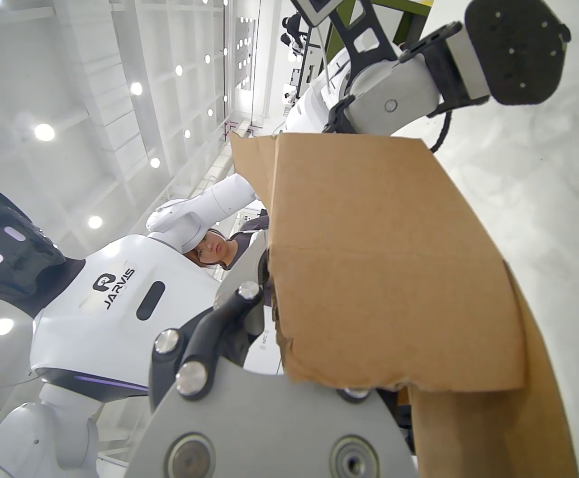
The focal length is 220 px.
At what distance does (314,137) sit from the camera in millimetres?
111

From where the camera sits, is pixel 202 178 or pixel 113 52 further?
pixel 202 178

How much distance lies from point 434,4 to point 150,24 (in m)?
6.033

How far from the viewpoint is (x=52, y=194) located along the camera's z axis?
11.069 feet

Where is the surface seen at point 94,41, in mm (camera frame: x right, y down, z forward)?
(-3119, -3103, 3238)

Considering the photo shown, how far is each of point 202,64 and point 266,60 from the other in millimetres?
1790

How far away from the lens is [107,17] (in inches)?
129.49

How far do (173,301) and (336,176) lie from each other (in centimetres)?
39.7

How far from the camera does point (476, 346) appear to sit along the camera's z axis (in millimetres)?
54

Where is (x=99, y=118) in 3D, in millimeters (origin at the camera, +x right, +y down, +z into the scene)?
(-3335, -2002, 3749)

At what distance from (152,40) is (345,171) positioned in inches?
249.05

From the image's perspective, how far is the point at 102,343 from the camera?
0.305m

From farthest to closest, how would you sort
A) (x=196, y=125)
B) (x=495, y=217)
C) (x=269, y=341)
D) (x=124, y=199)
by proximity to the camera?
(x=196, y=125) → (x=124, y=199) → (x=269, y=341) → (x=495, y=217)

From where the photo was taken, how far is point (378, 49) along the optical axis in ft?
0.596

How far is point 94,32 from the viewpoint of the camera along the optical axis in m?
3.195

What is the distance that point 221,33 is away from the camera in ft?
19.890

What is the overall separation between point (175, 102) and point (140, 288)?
6396 mm

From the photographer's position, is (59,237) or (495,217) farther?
(59,237)

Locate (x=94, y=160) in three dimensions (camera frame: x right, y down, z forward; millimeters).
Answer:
(-3543, -1272, 3914)

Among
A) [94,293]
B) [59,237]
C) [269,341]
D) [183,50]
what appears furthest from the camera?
[183,50]

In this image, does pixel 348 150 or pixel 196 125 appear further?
pixel 196 125

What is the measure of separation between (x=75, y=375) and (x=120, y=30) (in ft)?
18.954

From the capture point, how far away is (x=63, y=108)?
3214mm
